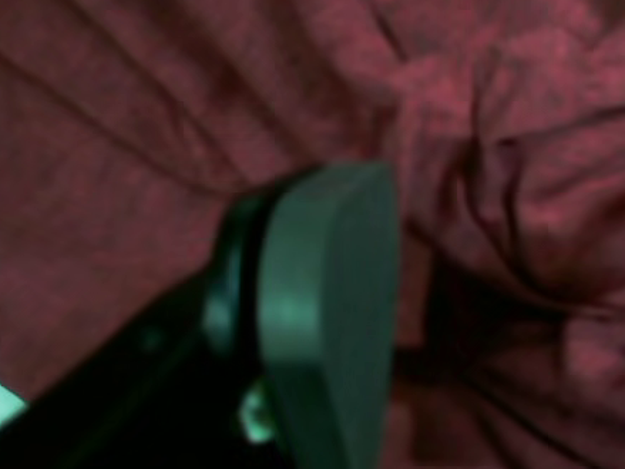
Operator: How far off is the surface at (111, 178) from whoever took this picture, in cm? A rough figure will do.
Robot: 21cm
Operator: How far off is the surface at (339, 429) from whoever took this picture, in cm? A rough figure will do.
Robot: 9cm
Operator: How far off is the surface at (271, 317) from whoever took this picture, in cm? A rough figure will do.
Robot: 8cm
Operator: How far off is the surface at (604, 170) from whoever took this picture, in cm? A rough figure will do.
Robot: 16cm
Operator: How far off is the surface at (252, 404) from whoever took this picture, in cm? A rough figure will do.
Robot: 9cm
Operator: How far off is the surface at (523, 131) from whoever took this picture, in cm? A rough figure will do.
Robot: 16cm
